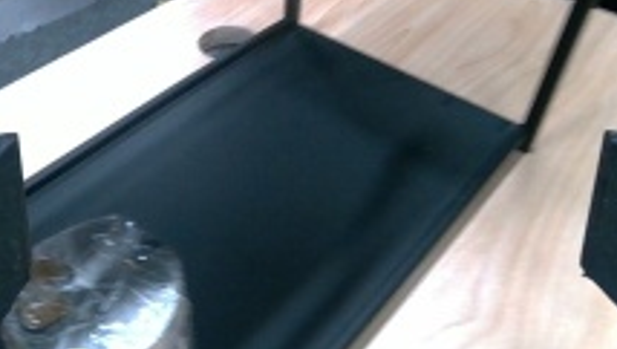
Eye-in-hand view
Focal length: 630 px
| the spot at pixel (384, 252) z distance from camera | 40 centimetres. |
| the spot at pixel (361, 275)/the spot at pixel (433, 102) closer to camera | The spot at pixel (361, 275). |
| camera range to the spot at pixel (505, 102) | 54 centimetres. |
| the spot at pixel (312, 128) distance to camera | 48 centimetres. |
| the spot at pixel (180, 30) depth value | 58 centimetres. |
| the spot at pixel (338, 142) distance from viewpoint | 47 centimetres. |
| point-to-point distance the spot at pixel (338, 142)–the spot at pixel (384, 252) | 10 centimetres. |
